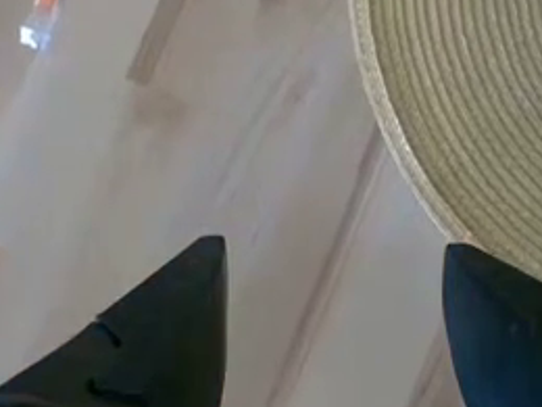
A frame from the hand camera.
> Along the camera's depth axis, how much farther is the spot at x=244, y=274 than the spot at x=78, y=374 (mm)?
239
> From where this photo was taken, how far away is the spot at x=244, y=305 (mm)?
304
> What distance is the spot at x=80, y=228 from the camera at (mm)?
310
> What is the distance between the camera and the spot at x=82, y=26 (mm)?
312
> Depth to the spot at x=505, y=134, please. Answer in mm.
296
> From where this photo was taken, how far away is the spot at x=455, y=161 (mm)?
297
